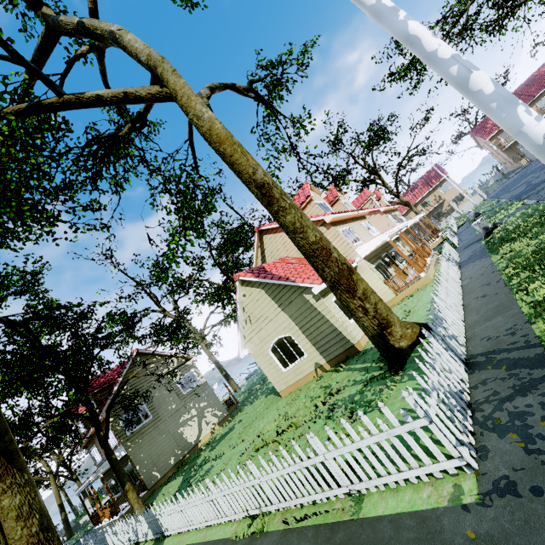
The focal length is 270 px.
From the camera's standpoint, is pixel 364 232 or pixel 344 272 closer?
pixel 344 272

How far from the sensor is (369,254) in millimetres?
17234

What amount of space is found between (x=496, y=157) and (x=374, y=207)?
40057 millimetres

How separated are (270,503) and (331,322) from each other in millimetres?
7631

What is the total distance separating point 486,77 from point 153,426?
2534cm

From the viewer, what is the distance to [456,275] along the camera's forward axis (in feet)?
35.6

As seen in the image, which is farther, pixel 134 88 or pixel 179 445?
pixel 179 445

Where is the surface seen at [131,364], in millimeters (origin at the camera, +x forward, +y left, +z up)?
(22688, 11734, -7622)

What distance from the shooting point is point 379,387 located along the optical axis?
728cm

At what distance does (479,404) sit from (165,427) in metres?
22.9

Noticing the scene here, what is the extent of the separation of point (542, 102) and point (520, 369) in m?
57.8

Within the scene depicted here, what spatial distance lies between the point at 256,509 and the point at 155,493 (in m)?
16.4

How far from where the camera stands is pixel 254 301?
48.0 feet

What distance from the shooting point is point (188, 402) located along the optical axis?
2344 cm

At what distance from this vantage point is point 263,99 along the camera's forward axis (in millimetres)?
17453

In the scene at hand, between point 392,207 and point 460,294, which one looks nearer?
point 460,294

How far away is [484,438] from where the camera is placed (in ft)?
11.9

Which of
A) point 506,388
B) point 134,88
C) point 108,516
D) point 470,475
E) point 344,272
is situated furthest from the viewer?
point 108,516

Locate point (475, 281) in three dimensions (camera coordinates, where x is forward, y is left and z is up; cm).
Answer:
(941, -701, -31)

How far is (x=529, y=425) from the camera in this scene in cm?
333

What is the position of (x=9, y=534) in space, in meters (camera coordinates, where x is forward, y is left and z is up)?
(5.34, 5.14, -5.13)

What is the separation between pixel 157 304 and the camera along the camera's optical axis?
4750cm

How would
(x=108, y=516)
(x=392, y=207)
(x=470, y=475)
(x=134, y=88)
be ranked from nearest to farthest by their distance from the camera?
(x=470, y=475), (x=134, y=88), (x=108, y=516), (x=392, y=207)
